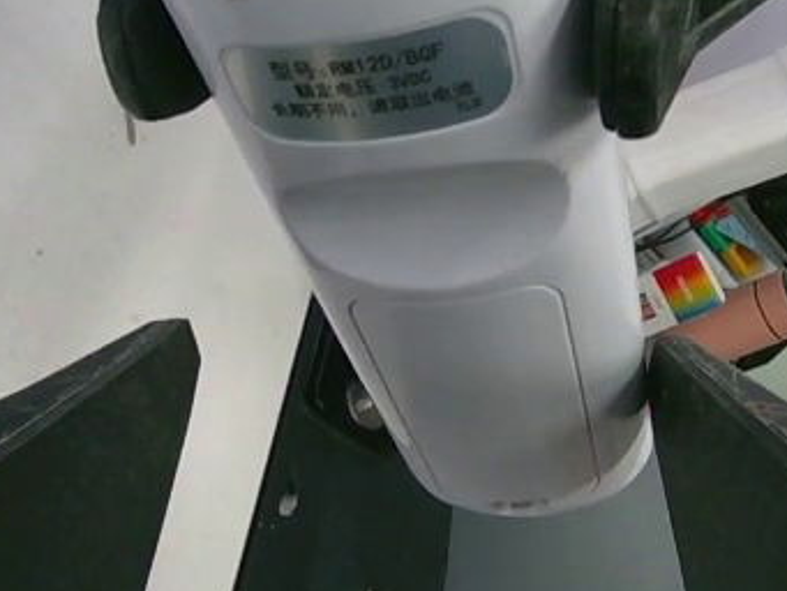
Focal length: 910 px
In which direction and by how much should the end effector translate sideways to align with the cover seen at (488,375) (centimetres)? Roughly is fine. Right: 1 cm.
